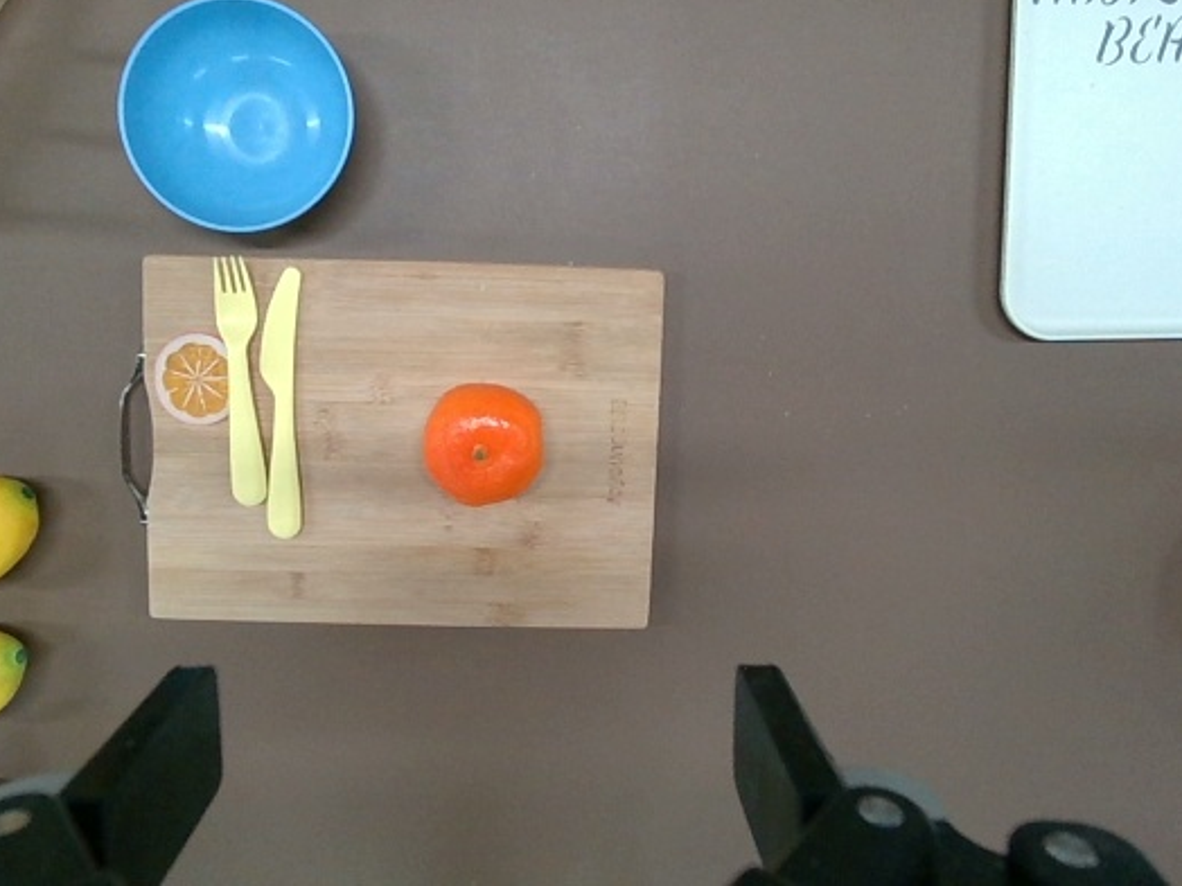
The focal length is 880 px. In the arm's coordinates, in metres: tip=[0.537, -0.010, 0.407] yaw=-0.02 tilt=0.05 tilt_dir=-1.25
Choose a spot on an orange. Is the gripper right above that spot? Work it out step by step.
Orange: at (486, 429)
Where the gripper would land: (509, 368)
Offset right in the image ≈ -0.013 m
Offset up in the image ≈ -0.027 m
Image right, in the arm's axes = (cos(yaw), sin(yaw)) = (cos(-0.02), sin(-0.02)) = (1.000, -0.020)
Image up, in the arm's axes = (-sin(yaw), cos(yaw)) = (0.020, 1.000)
Move = offset right × image right + offset up × image up = -0.013 × (1.000, -0.020) + (-0.027) × (0.020, 1.000) = (-0.014, -0.027) m
Goal = tip + move = (0.537, -0.010) + (-0.014, -0.027) = (0.523, -0.037) m
Length of the move = √((-0.014)² + (-0.027)²) = 0.030 m
Lined up (within 0.02 m)? 0.030 ≥ 0.02, so no
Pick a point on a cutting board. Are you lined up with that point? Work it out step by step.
Cutting board: at (384, 548)
Where the gripper would land: (509, 368)
Offset right in the image ≈ -0.085 m
Offset up in the image ≈ -0.118 m
Image right, in the arm's axes = (cos(yaw), sin(yaw)) = (cos(-0.02), sin(-0.02)) = (1.000, -0.020)
Image up, in the arm's axes = (-sin(yaw), cos(yaw)) = (0.020, 1.000)
Move = offset right × image right + offset up × image up = -0.085 × (1.000, -0.020) + (-0.118) × (0.020, 1.000) = (-0.087, -0.116) m
Goal = tip + move = (0.537, -0.010) + (-0.087, -0.116) = (0.450, -0.126) m
Length of the move = √((-0.087)² + (-0.116)²) = 0.145 m
Lined up (within 0.02 m)? 0.145 ≥ 0.02, so no
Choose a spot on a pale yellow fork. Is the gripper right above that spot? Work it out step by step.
Pale yellow fork: at (235, 298)
Where the gripper would land: (509, 368)
Offset right in the image ≈ -0.171 m
Offset up in the image ≈ 0.049 m
Image right, in the arm's axes = (cos(yaw), sin(yaw)) = (cos(-0.02), sin(-0.02)) = (1.000, -0.020)
Image up, in the arm's axes = (-sin(yaw), cos(yaw)) = (0.020, 1.000)
Move = offset right × image right + offset up × image up = -0.171 × (1.000, -0.020) + 0.049 × (0.020, 1.000) = (-0.170, 0.052) m
Goal = tip + move = (0.537, -0.010) + (-0.170, 0.052) = (0.367, 0.042) m
Length of the move = √((-0.170)² + 0.052²) = 0.178 m
Lined up (within 0.02 m)? 0.178 ≥ 0.02, so no
